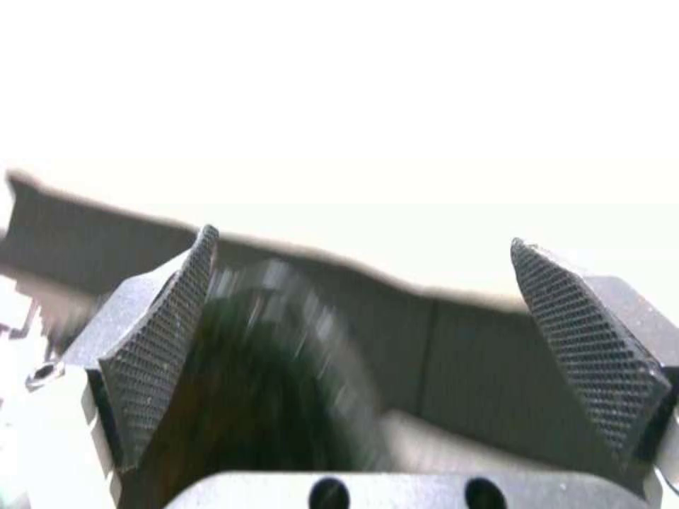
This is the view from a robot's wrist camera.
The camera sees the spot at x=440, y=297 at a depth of 0.32 m.
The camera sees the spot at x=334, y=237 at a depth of 0.32 m.
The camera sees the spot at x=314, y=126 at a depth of 0.29 m.
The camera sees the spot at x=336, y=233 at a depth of 0.31 m.
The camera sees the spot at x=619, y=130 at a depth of 0.23 m.
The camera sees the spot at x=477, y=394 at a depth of 0.32 m.
